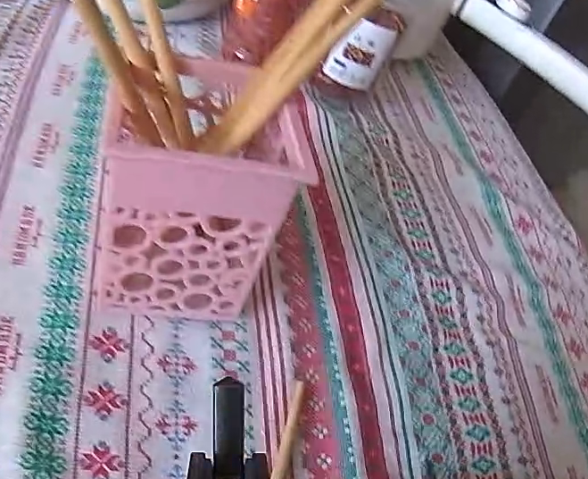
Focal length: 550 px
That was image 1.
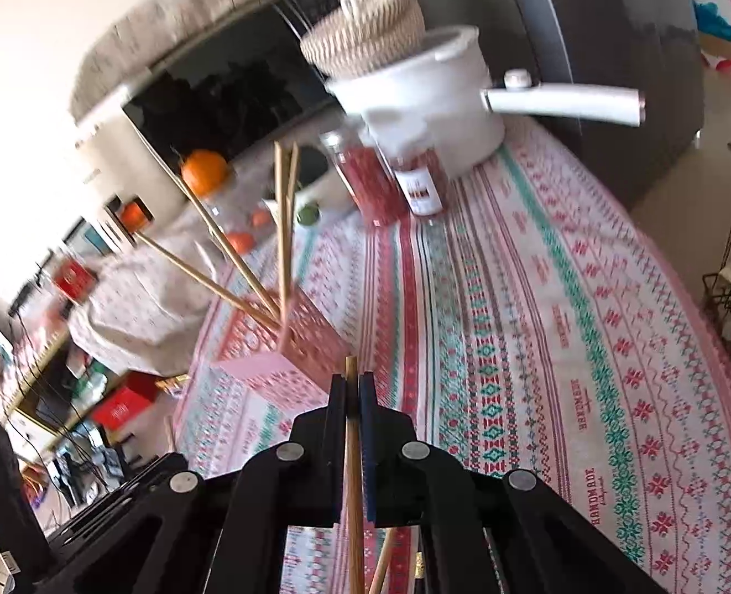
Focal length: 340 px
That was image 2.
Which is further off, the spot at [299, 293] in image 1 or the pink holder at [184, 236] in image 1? the spot at [299, 293] in image 1
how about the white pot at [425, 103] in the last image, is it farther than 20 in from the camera Nope.
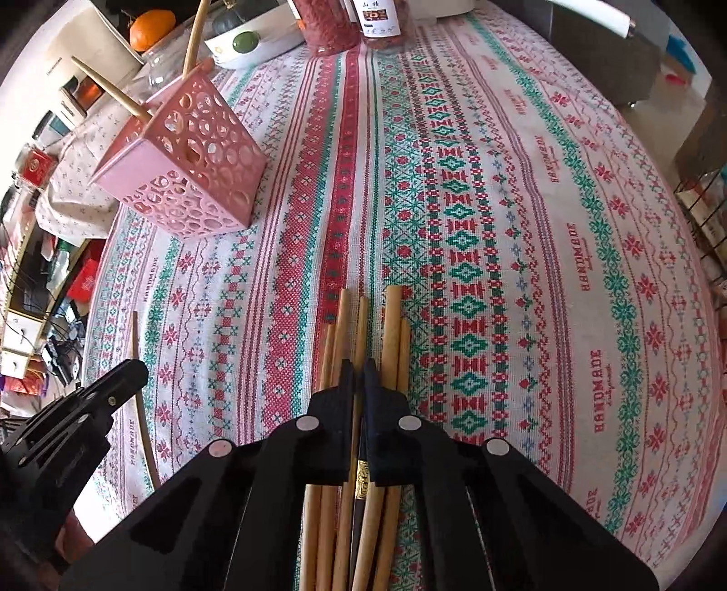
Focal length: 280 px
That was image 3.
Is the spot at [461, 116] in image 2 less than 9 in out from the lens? Nope.
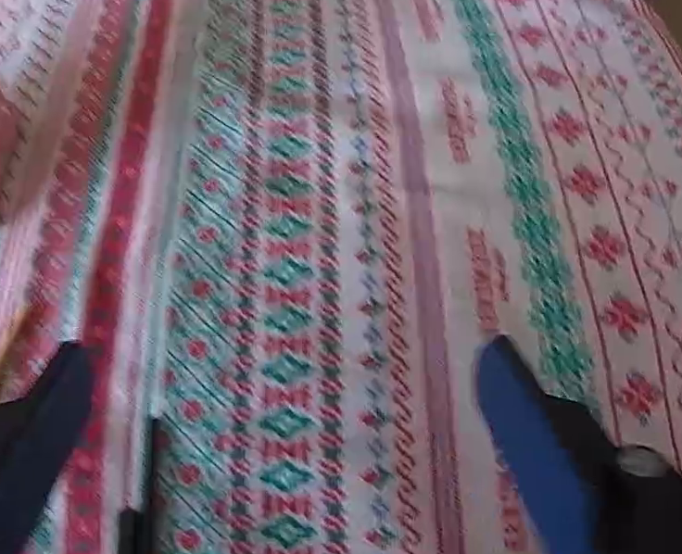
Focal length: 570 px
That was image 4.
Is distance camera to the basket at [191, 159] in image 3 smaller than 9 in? Yep.
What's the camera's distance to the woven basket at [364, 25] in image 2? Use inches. That's 11.8 in.
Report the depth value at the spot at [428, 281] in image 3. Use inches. Roughly 5.3 in.
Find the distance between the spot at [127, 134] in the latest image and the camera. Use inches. 9.3 in.
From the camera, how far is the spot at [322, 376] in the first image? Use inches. About 10.6 in.
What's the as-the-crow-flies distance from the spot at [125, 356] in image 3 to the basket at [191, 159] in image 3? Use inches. Straight line: 7.1 in.
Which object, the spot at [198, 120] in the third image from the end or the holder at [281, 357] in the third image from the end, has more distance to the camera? It would be the spot at [198, 120] in the third image from the end.
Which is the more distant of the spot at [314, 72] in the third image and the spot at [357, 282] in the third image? The spot at [314, 72] in the third image is more distant.
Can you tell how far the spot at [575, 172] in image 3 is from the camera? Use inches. 5.0 in or so.
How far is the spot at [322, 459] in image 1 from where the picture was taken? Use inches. 9.3 in or so.
